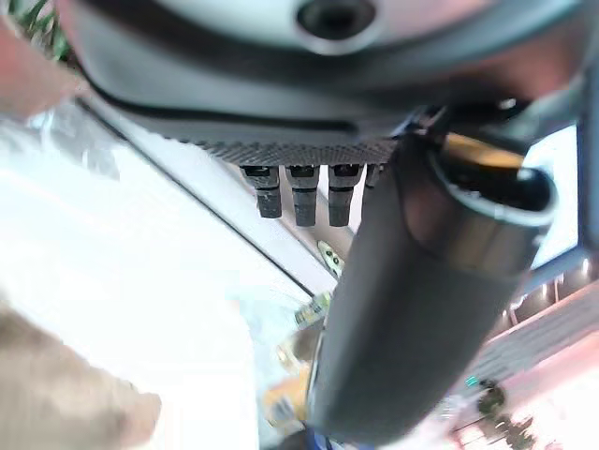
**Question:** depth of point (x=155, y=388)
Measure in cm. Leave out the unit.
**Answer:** 27

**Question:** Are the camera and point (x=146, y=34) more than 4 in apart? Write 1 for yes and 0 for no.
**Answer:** 0

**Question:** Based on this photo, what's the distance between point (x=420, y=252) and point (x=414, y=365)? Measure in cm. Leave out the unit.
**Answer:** 3

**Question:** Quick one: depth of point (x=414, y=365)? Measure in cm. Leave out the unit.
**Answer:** 7

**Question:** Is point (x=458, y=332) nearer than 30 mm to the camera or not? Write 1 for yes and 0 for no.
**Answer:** 0

